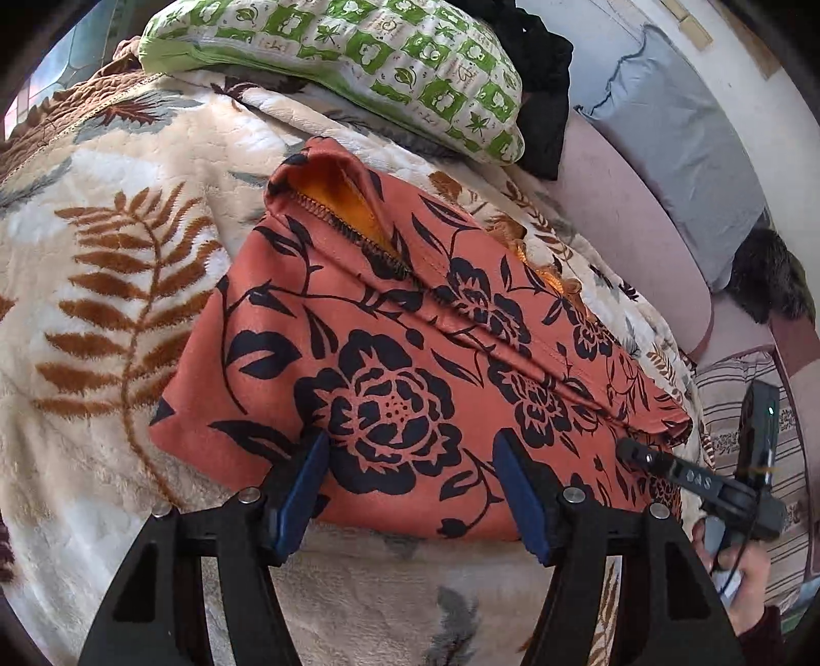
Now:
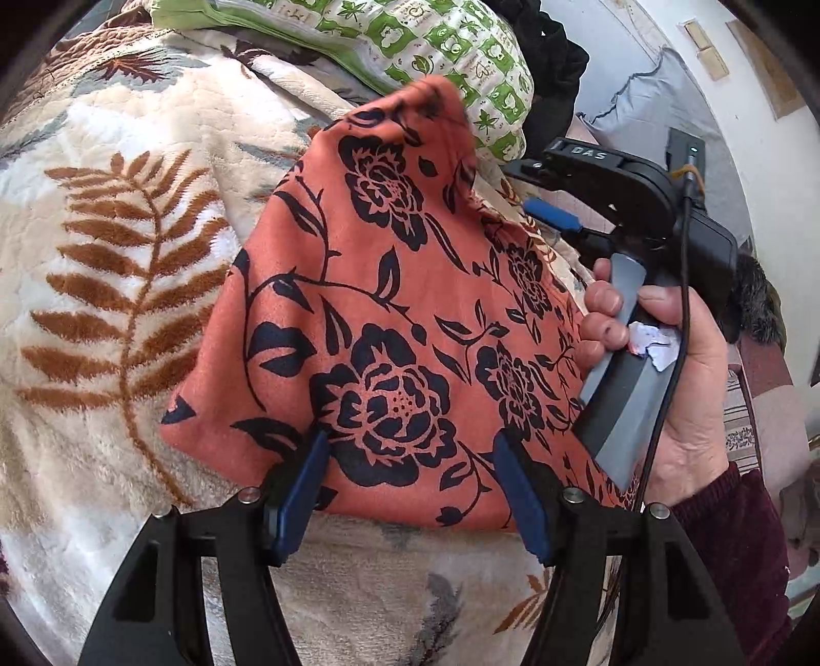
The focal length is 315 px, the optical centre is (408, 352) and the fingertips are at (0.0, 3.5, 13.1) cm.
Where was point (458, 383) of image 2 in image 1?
[464, 387]
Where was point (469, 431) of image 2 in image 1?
[477, 437]
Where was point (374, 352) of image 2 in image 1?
[364, 356]
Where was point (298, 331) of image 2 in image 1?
[277, 335]
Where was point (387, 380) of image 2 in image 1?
[379, 385]
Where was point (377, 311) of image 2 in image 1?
[365, 318]
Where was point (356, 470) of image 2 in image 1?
[349, 477]
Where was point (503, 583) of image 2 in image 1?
[526, 598]
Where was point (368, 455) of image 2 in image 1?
[360, 462]
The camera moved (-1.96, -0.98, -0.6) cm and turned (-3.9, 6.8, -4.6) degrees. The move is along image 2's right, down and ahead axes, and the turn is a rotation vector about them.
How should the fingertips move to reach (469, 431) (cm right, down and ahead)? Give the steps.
In image 1: (477, 437)
Lens distortion: small
Corrected for the turn = (477, 437) rotated by (3.9, -6.8, 4.6) degrees = (432, 417)
Shift in x = 432 - 469 = -37 px
Pixels from centre = 432 - 408 = 24 px
Depth = (focal length × move right - pixels from centre × move ahead) / shift = (315 × (-1.96) - 24 × (-0.6)) / (-37) = (-617.4 - (-14.4)) / (-37) = -603 / (-37) = 16.3 cm
Right of the camera = (x - centre x) × depth / focal length = (469 - 408) × 16.3 / 315 = 3.2 cm
Down from the camera = (y - centre y) × depth / focal length = (431 - 352) × 16.3 / 315 = 4.1 cm
From the fingertips = (right, down, depth) - fingertips = (3.2, 4.1, 16.3) - (0.0, 3.5, 13.1) = (3.2, 0.6, 3.2) cm
Between the fingers? no
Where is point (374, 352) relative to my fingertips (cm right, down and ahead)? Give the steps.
In image 1: (364, 356)
Lens distortion: small
Corrected for the turn = (364, 356) rotated by (3.9, -6.8, 4.6) degrees = (326, 329)
Shift in x = 326 - 374 = -48 px
Pixels from centre = 326 - 408 = -82 px
Depth = (focal length × move right - pixels from centre × move ahead) / shift = (315 × (-1.96) - (-82) × (-0.6)) / (-48) = (-617.4 - 49.2) / (-48) = -666.6 / (-48) = 13.9 cm
Right of the camera = (x - centre x) × depth / focal length = (374 - 408) × 13.9 / 315 = -1.5 cm
Down from the camera = (y - centre y) × depth / focal length = (352 - 352) × 13.9 / 315 = 0.0 cm
From the fingertips = (right, down, depth) - fingertips = (-1.5, 0.0, 13.9) - (0.0, 3.5, 13.1) = (-1.5, -3.5, 0.8) cm
Between the fingers? no
